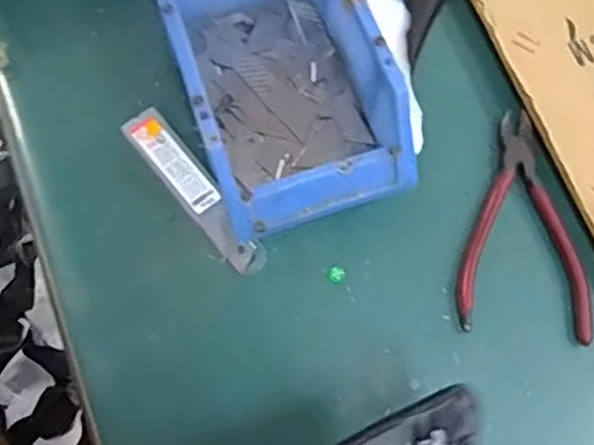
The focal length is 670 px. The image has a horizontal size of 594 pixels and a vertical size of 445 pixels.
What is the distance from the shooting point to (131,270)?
0.421m

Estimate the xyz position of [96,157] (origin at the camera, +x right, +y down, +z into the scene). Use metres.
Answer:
(-0.131, -0.043, 0.449)

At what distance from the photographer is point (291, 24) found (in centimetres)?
48.0

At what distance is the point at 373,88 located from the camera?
41.0 cm

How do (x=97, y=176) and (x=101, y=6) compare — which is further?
(x=101, y=6)

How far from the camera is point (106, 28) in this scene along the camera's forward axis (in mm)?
486

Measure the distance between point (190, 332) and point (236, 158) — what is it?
11.4cm

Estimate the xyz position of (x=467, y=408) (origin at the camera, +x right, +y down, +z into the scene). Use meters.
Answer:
(0.073, 0.080, 0.288)

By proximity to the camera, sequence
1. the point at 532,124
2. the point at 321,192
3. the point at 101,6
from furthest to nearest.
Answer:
the point at 101,6 → the point at 532,124 → the point at 321,192

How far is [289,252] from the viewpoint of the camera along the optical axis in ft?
1.393

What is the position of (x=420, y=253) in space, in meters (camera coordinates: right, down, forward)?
(0.079, 0.020, 0.429)

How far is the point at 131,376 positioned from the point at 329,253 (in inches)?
5.49

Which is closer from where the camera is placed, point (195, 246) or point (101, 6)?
point (195, 246)

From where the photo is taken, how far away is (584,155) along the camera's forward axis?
0.431 metres

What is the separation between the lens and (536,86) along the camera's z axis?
44.7cm

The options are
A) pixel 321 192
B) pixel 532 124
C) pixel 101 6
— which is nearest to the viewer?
pixel 321 192

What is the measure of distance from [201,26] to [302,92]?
0.287 ft

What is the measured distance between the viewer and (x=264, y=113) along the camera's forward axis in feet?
1.478

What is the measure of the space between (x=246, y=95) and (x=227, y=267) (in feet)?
0.392

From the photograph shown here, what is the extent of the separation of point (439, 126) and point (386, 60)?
0.086m

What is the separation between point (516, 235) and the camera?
427 millimetres

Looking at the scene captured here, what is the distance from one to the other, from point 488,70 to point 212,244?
224 mm

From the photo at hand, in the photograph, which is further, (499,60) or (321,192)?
(499,60)
